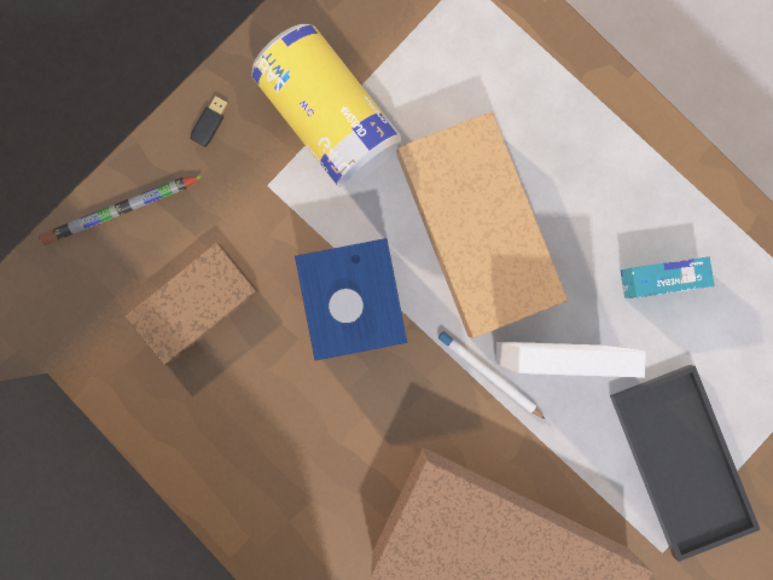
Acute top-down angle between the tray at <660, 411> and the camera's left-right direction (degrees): 69
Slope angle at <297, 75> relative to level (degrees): 10
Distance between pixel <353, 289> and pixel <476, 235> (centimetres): 11
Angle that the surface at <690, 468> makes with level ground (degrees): 0
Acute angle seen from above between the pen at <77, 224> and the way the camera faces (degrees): 70
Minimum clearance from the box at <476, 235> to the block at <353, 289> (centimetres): 4
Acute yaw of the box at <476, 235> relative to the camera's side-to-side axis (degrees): 69
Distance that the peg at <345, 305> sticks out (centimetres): 1
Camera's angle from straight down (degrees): 2
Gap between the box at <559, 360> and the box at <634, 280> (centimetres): 4
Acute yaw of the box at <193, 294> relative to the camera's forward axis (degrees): 53
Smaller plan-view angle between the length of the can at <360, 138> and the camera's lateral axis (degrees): 52
